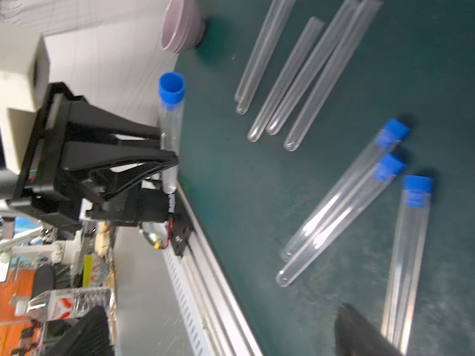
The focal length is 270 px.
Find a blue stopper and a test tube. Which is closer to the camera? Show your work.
Blue stopper: pixel (172, 80), depth ≈ 17.2 cm
Test tube: pixel (387, 169), depth ≈ 20.8 cm
Comparison: 17.2 < 20.8
Closer: blue stopper
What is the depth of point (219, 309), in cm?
36.1
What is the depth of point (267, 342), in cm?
29.0
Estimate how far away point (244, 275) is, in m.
0.337
